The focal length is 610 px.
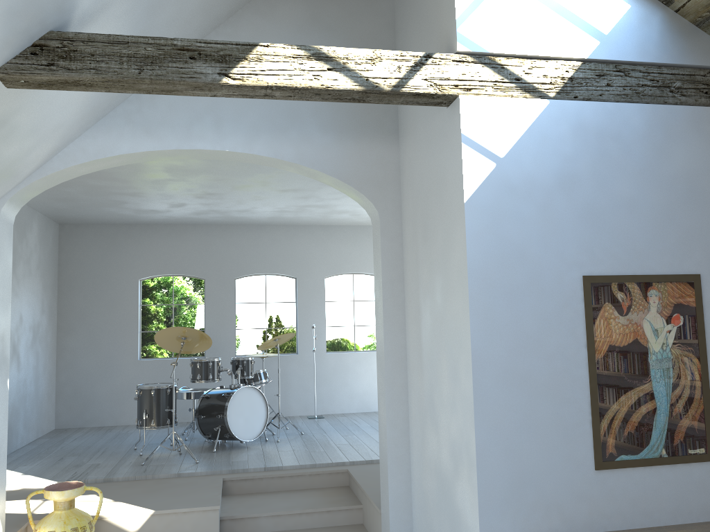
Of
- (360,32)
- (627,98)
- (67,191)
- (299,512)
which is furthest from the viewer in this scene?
(67,191)

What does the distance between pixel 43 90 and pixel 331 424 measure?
611 cm

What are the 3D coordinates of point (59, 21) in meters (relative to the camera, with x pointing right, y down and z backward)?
(-1.45, -1.20, -3.01)

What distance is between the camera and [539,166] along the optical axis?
11.2 ft

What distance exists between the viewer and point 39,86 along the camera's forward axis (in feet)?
10.2

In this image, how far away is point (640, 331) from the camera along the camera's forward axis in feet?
11.2

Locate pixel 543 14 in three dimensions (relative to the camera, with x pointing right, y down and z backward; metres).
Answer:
(1.08, -1.44, -3.52)

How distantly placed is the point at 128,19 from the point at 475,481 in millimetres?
3166

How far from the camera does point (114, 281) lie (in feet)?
29.7

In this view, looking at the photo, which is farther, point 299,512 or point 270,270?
point 270,270

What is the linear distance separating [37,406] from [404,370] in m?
5.79

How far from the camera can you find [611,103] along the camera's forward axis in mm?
3545

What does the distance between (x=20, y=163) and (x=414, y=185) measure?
2550 millimetres

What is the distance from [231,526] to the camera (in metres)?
5.06

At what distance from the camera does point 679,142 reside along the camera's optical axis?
360cm

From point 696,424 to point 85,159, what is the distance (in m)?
4.14

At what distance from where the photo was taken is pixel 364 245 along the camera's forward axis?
9813 mm

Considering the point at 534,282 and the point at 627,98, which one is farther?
the point at 627,98

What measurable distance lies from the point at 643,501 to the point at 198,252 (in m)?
7.31

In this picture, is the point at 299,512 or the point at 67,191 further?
the point at 67,191

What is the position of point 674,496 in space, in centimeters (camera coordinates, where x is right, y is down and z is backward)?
(175, 126, -337)

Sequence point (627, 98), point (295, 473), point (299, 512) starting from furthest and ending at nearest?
point (295, 473) → point (299, 512) → point (627, 98)

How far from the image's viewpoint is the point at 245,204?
7952 mm
